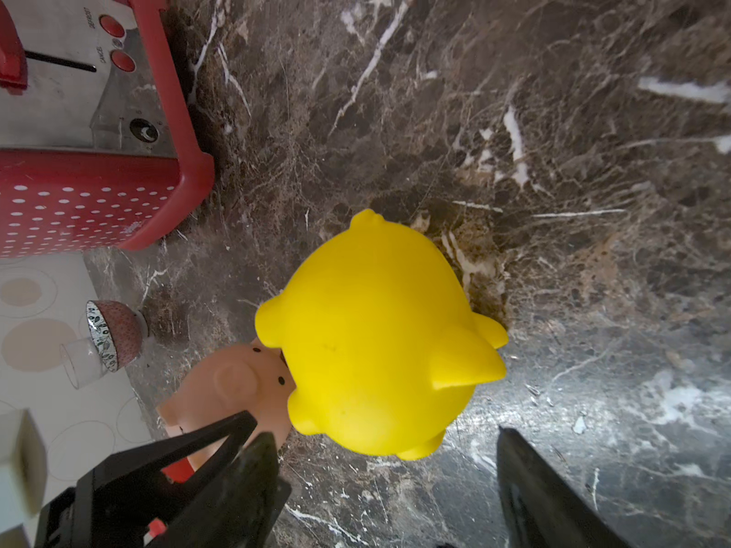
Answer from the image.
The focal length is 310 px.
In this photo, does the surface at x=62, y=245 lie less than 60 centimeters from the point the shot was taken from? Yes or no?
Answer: Yes.
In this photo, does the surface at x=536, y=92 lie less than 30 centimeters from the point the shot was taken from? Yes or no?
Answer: Yes.
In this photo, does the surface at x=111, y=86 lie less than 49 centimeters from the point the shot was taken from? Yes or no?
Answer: Yes.
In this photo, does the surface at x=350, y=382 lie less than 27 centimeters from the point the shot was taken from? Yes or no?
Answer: Yes.
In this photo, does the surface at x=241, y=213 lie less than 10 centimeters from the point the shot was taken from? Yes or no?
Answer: No.
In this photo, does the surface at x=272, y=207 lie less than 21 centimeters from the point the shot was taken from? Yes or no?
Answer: No.
